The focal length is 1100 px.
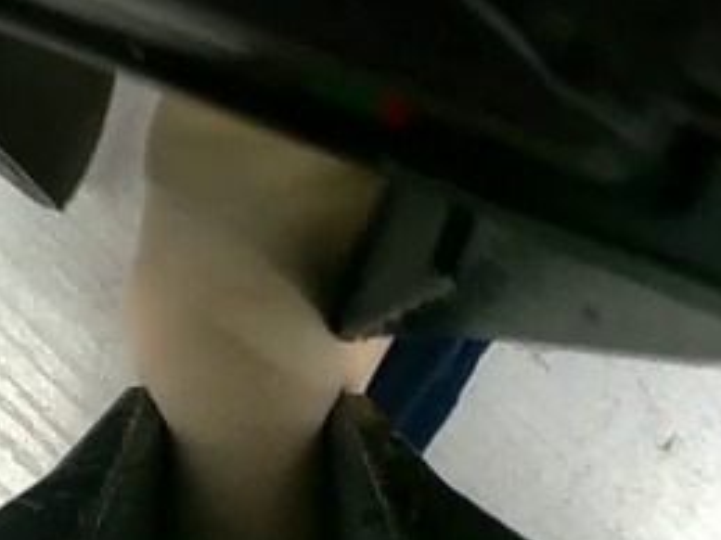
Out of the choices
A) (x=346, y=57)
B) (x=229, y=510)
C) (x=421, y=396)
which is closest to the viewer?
(x=346, y=57)

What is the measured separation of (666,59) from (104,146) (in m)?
0.12

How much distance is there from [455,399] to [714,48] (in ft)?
0.38

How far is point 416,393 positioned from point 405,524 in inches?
2.40

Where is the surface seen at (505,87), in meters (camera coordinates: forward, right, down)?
(0.049, 0.006, -0.008)

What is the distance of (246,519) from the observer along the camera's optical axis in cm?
12.8

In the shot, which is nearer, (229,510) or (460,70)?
(460,70)

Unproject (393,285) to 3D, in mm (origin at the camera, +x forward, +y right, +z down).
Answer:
(102, 3, 1)

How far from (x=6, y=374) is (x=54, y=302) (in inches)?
0.50

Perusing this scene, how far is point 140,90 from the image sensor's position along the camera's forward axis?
15.5 centimetres

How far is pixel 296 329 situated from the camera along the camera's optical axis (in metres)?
0.13

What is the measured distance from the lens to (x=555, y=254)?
2.62 inches

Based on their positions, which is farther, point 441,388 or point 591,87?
point 441,388

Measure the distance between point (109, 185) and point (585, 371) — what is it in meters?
0.07

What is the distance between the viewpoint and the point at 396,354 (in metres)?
0.15

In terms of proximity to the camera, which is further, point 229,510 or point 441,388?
point 441,388

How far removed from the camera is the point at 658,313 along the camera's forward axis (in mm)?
69

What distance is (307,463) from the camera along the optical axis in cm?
13.2

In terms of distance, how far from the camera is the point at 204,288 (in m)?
0.13

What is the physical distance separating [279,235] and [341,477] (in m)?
0.03

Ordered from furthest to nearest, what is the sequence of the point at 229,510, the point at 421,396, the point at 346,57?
the point at 421,396 → the point at 229,510 → the point at 346,57

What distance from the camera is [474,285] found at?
0.279ft

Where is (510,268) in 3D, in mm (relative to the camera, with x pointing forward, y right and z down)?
(76, 10, 0)
